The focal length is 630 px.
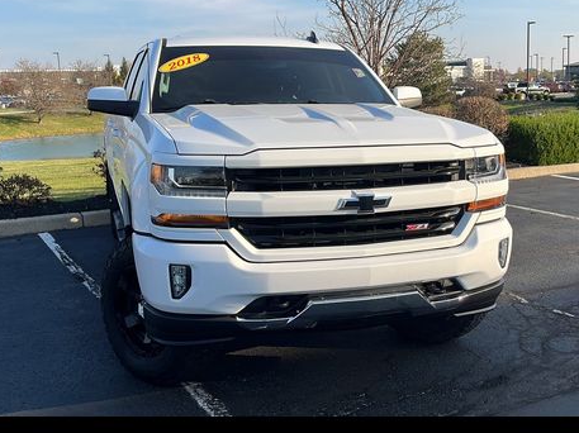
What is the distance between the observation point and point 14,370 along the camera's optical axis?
159 inches

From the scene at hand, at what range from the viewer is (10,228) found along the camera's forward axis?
7.82 m

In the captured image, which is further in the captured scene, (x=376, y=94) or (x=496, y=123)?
(x=496, y=123)

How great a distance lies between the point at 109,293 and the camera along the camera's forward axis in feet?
12.4

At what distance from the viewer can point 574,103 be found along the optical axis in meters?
46.7

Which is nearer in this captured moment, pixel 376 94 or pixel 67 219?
pixel 376 94

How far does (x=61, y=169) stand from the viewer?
2041 cm

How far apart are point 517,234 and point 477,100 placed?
19.2ft

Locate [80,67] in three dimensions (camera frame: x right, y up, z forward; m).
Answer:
(-16.72, 11.93, 51.04)

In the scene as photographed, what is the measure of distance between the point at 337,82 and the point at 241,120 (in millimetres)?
1538

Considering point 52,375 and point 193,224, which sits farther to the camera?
point 52,375

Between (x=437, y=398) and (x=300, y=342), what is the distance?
1100mm

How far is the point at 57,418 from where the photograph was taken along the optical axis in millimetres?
3426

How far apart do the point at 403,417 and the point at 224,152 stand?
165 centimetres

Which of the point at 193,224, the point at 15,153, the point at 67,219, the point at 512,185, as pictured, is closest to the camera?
the point at 193,224

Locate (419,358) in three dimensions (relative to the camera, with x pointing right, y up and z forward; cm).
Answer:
(83, -90, 402)

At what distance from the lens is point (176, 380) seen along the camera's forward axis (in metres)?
3.68

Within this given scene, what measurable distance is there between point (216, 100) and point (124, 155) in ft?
2.48

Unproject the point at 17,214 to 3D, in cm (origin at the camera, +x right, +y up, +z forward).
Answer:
(-346, 3, 823)

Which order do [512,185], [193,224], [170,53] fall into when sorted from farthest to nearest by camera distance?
1. [512,185]
2. [170,53]
3. [193,224]

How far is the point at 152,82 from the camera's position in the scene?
4.38m

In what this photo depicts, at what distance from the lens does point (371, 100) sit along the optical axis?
4652 millimetres

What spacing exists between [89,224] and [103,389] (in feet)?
15.7
